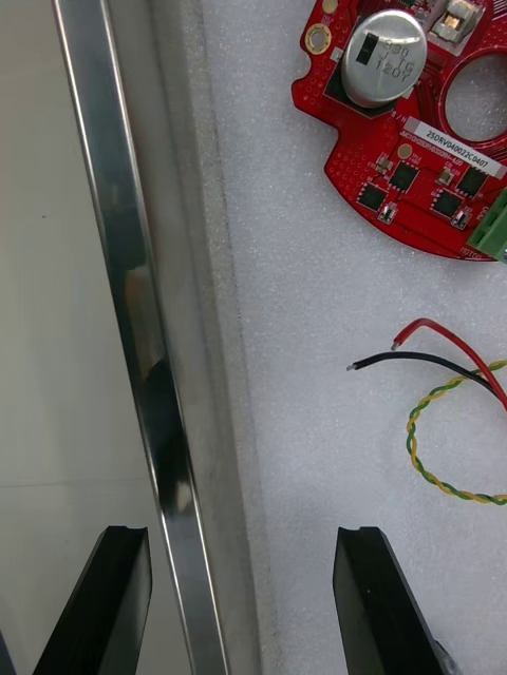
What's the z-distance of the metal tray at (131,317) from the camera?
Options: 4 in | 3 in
4 in
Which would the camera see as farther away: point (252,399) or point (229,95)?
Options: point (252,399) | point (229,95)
point (252,399)
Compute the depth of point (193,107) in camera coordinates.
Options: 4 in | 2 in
4 in
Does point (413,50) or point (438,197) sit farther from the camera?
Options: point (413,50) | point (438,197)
point (438,197)
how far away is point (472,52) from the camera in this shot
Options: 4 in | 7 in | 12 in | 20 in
4 in
